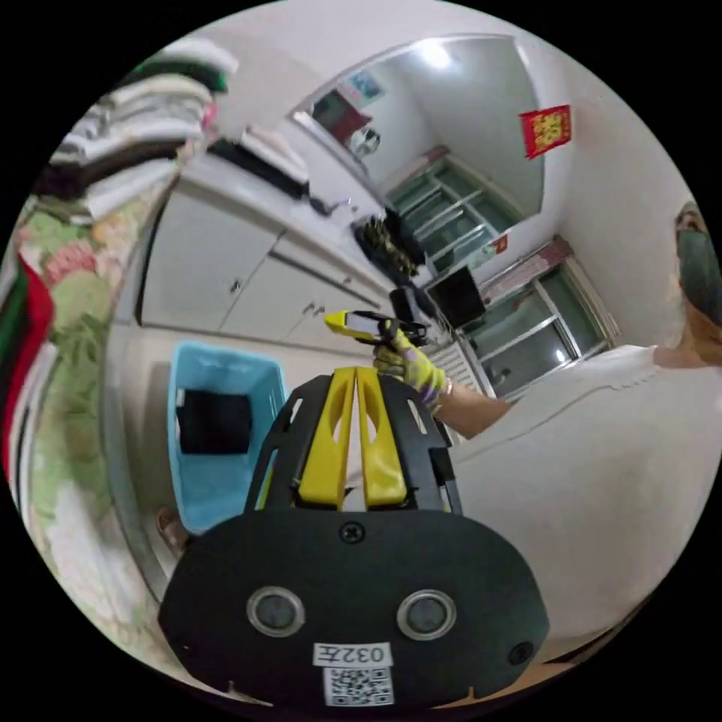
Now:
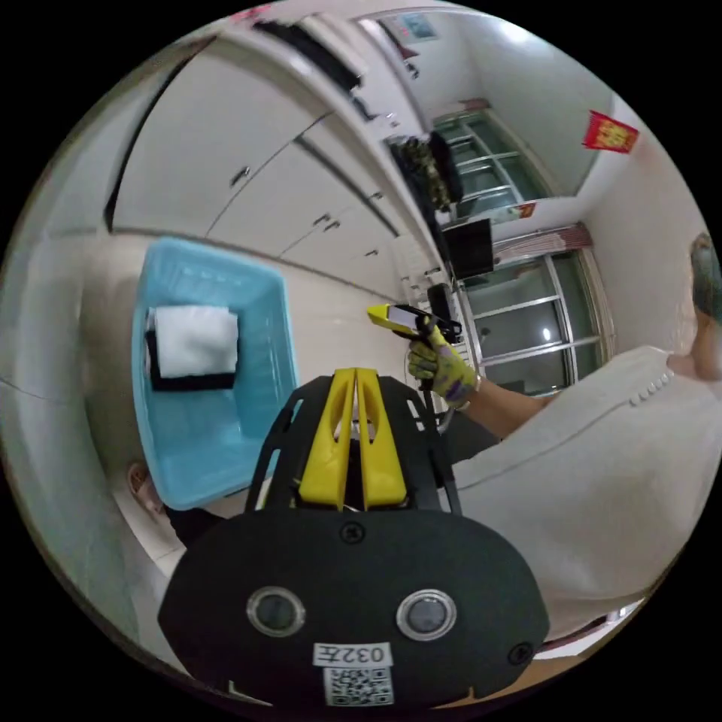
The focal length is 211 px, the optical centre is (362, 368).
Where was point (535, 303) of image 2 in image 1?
[538, 329]
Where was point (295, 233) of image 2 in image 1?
[290, 321]
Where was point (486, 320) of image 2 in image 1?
[497, 360]
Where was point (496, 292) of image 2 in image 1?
[496, 331]
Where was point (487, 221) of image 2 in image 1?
[465, 268]
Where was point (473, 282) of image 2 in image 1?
[472, 327]
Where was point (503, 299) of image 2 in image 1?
[504, 336]
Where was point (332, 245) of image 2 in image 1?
[324, 326]
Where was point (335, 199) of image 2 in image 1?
[314, 291]
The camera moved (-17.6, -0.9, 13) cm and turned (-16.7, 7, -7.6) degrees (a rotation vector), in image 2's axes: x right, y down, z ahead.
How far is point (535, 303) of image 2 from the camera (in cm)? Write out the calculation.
Match in image 1: (538, 329)
Lens distortion: too large to triangulate
Depth by eye ~ 221.4 cm
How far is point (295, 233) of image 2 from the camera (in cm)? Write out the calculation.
Match in image 1: (290, 321)
Lens distortion: too large to triangulate
Depth by eye ~ 88.6 cm
